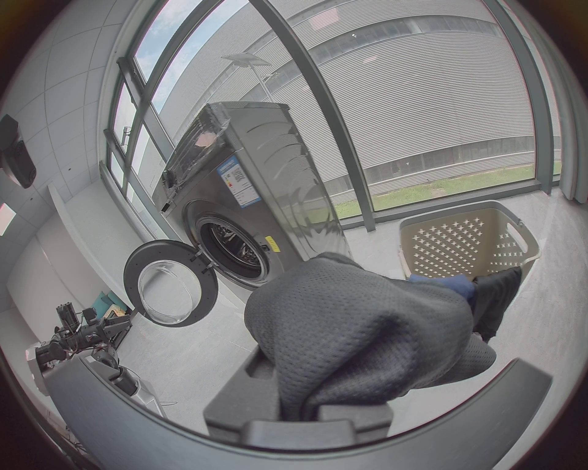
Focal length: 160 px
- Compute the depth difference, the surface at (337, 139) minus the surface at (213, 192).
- about 0.356 m
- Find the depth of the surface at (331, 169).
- about 0.971 m
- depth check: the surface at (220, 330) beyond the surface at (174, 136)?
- nope
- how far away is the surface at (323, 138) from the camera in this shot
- about 0.861 m
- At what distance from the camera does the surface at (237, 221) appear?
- about 0.426 m
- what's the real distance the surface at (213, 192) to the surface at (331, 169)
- about 0.808 m
